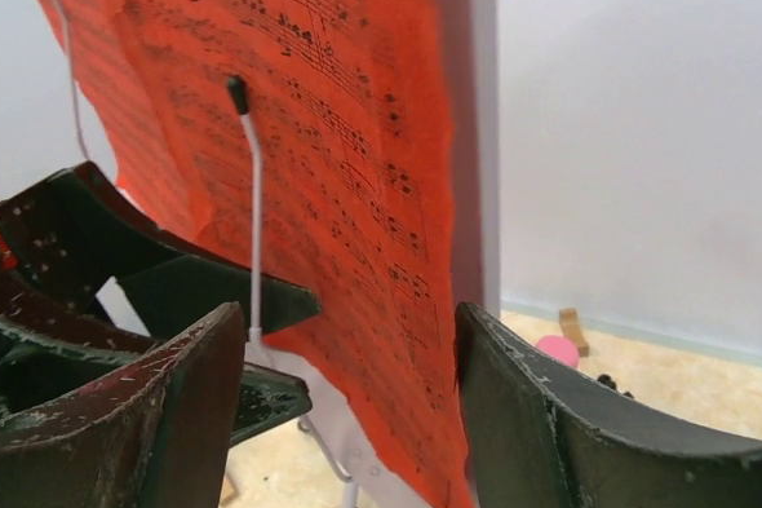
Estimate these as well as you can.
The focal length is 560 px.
- i need the depth for the pages at <332, 154>
Answer in cm. A rough figure will do. Digits only.
= 15
